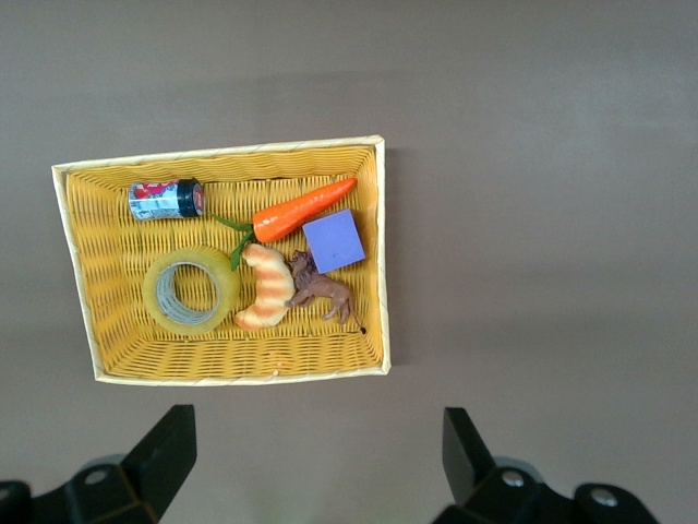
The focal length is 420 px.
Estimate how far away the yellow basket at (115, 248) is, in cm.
52.1
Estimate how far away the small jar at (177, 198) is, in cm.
48.8
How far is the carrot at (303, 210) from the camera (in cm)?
52.5
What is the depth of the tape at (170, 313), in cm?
51.5
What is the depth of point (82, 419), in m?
0.626
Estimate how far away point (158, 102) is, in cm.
53.8
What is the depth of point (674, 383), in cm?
60.0
